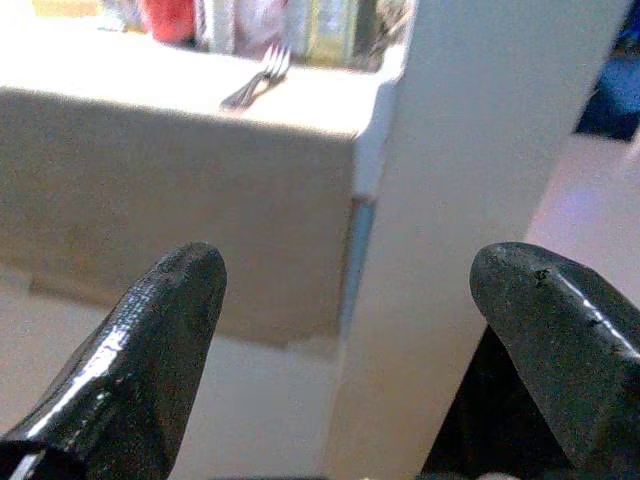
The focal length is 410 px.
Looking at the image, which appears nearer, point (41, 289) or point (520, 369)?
point (520, 369)

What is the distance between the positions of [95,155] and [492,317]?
10.49 inches

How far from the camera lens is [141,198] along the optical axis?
0.903 feet

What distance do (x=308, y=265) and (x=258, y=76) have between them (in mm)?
203

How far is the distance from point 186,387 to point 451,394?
29.1 centimetres

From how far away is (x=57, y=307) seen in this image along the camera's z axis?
1.226 ft

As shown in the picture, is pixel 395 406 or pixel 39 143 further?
pixel 395 406

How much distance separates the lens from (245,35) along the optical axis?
53.6 centimetres

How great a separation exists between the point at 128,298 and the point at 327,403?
33.1 centimetres

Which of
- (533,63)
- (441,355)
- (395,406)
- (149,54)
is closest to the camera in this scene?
(533,63)

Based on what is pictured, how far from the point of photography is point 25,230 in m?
0.31

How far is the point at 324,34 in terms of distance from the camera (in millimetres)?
527

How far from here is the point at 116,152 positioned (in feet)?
0.86

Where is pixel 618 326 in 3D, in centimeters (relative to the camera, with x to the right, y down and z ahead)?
(4.8, 1.5, 6.2)

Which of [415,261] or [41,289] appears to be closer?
[415,261]

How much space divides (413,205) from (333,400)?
0.21 meters

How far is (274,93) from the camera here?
0.33 m

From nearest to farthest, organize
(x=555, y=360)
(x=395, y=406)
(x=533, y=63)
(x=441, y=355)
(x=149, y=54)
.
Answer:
(x=555, y=360)
(x=533, y=63)
(x=441, y=355)
(x=395, y=406)
(x=149, y=54)

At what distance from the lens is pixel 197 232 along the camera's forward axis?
0.918 feet

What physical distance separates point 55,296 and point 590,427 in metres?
0.41

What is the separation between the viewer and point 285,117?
0.856ft

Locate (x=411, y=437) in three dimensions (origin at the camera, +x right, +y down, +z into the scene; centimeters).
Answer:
(8.3, 18.1, 34.9)

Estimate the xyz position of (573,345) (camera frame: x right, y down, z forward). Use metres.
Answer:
(0.044, 0.020, 0.068)
